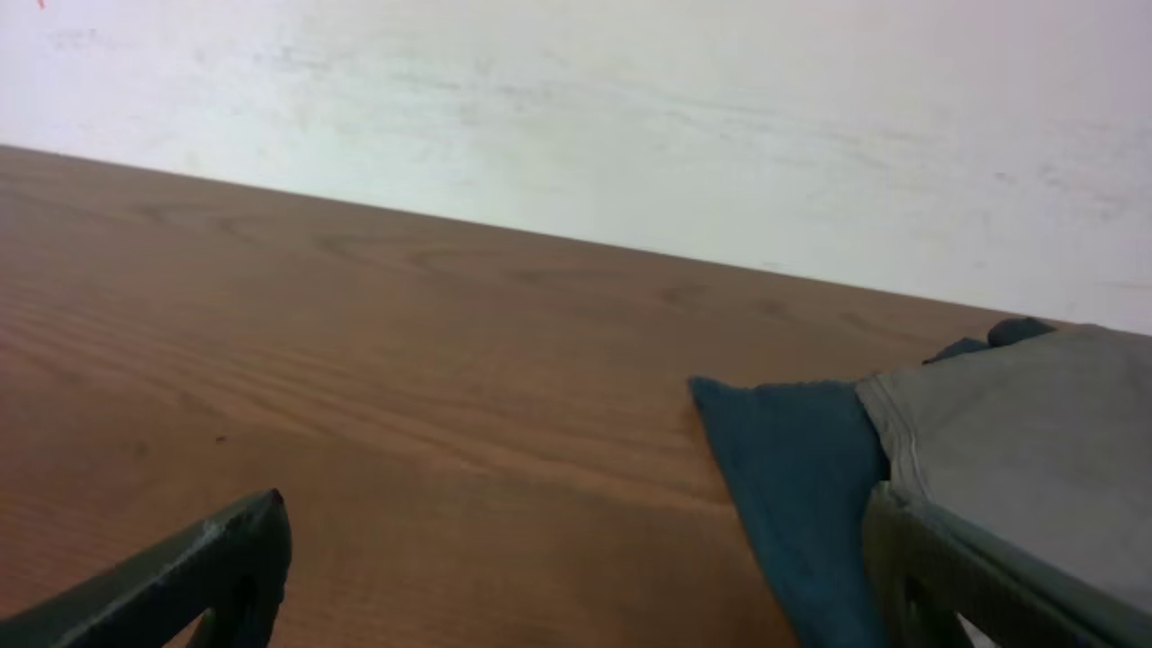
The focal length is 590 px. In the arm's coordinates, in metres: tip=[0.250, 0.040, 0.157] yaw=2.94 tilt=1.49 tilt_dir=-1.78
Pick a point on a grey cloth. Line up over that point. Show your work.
Grey cloth: at (1014, 423)
Going straight down, the gripper lands: below the picture
Gap right in the picture: about 0.271 m
Gap up in the picture: about 0.206 m
Picture right, in the arm's axes = (cos(yaw), sin(yaw)) = (cos(2.94), sin(2.94)) = (-0.980, 0.200)
Picture up, in the arm's axes = (-sin(yaw), cos(yaw)) = (-0.200, -0.980)
Move = gap right * picture right + gap up * picture up = 0.271 * (-0.980, 0.200) + 0.206 * (-0.200, -0.980) = (-0.307, -0.148) m
Target = tip + move = (0.250, 0.040) + (-0.307, -0.148) = (-0.057, -0.108) m
Length of the move = sqrt((-0.307)^2 + (-0.148)^2) = 0.341 m
Already lined up (within 0.02 m)? 0.341 >= 0.02, so no
